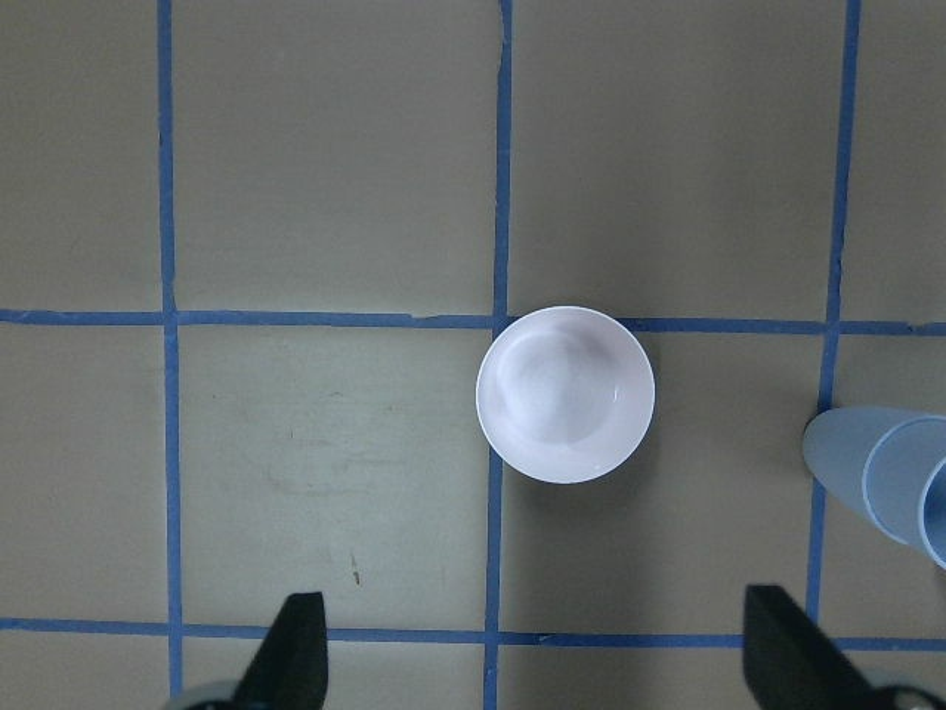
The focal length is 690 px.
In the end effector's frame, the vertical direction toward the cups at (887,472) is down.
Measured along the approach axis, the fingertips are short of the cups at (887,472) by 221 mm.
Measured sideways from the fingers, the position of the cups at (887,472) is 215 mm to the right.
